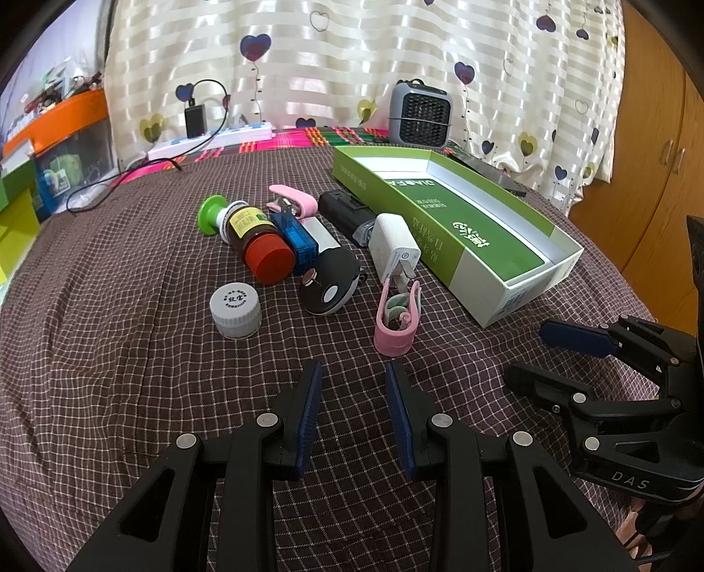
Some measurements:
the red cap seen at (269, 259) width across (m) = 0.026
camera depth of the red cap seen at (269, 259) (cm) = 15.1
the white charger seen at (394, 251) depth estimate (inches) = 6.1
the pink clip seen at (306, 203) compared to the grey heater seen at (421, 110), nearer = pink clip
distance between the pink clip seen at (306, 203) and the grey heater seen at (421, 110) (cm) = 35.0
